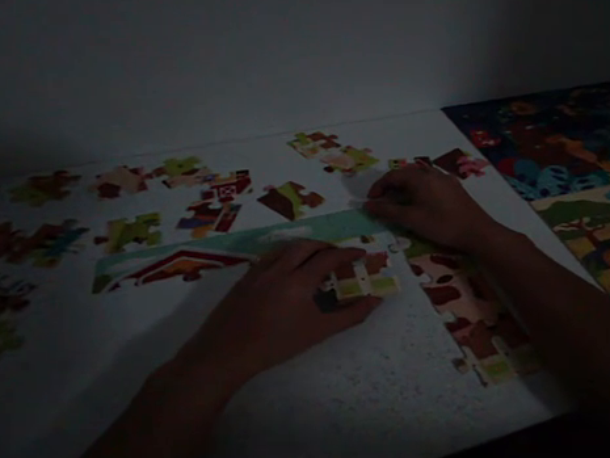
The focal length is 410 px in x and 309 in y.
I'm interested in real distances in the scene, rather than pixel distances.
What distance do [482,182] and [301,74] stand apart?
29.1 centimetres

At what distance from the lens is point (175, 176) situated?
491 mm

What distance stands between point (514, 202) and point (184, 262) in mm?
325

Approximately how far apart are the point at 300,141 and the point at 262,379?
13.58 inches

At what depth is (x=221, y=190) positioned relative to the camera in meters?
0.463

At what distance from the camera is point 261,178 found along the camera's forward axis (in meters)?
0.469

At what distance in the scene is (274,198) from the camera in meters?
0.442

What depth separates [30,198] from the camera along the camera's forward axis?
50.7 cm

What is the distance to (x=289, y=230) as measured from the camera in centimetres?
40.5

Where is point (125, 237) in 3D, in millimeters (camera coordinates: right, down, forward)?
(-164, 9, 437)

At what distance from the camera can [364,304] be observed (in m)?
0.319

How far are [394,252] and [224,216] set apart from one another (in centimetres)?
17.8

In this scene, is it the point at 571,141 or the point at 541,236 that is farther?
the point at 571,141

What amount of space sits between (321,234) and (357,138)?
0.193 metres

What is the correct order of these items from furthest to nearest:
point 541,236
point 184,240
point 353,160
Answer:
point 353,160, point 184,240, point 541,236

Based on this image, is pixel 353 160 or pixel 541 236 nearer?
pixel 541 236

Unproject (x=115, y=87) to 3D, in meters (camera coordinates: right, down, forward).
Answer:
(-0.216, -0.223, 0.534)

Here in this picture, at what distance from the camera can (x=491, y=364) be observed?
0.920 feet

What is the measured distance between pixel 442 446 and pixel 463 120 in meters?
0.460

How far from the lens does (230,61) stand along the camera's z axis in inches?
20.41

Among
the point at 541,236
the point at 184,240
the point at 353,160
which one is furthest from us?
the point at 353,160

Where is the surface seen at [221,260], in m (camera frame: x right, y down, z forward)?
(-0.071, 0.036, 0.394)

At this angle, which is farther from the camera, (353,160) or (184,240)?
(353,160)
